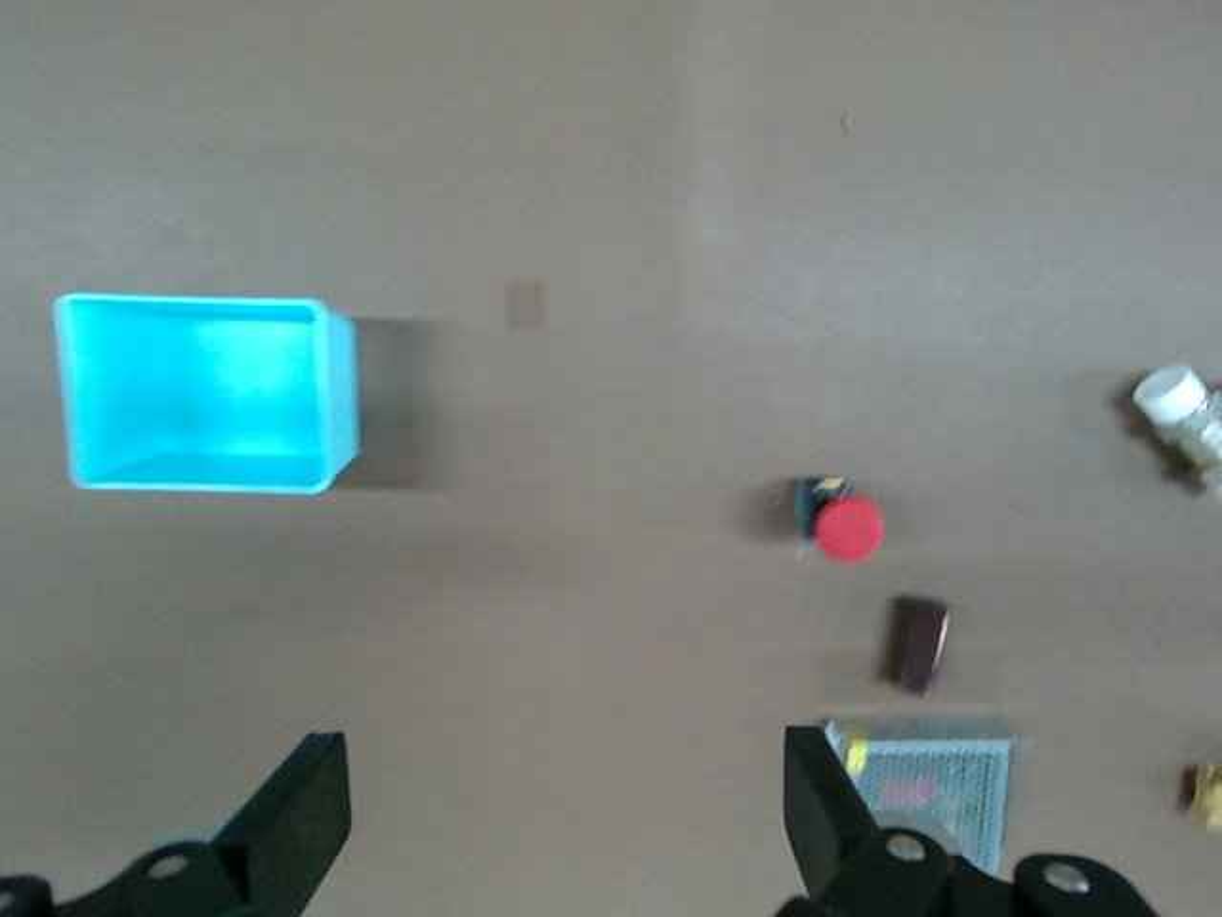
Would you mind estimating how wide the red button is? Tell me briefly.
3.9 cm, roughly.
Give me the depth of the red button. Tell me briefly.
Somewhere near 42.2 cm.
